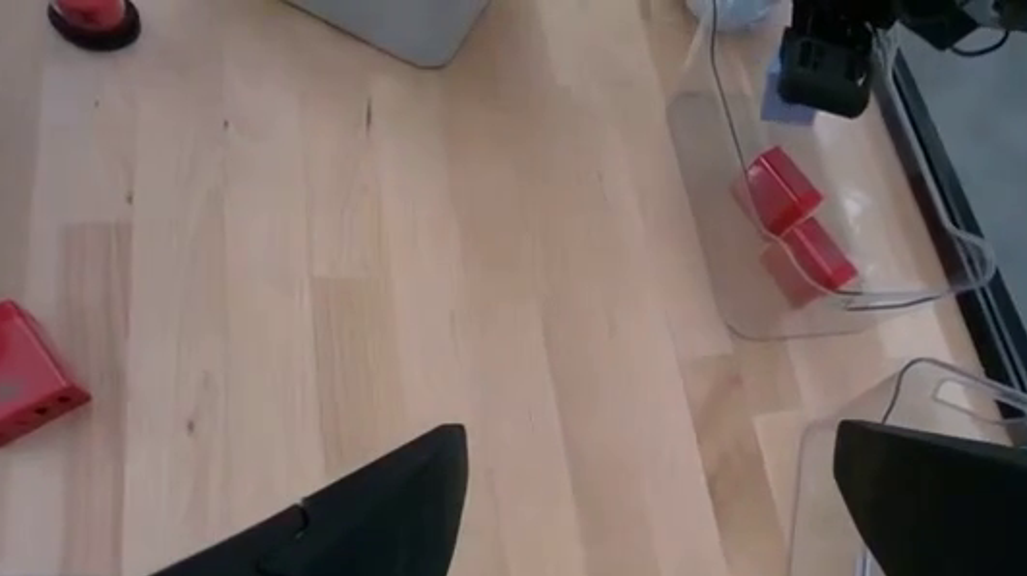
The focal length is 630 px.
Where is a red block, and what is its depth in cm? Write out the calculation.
Location: (772, 186)
Endpoints: (750, 166), (801, 217)
Span in the image = sqrt((801 - 750)^2 + (217 - 166)^2) = 72 px
Physical span: about 5.7 cm
Depth = focal length * physical span / span in the image = 630 * 5.7 / 72 = 49.9 cm
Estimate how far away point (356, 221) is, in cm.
40.9
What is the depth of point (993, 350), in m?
0.54
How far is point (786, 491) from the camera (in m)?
0.44
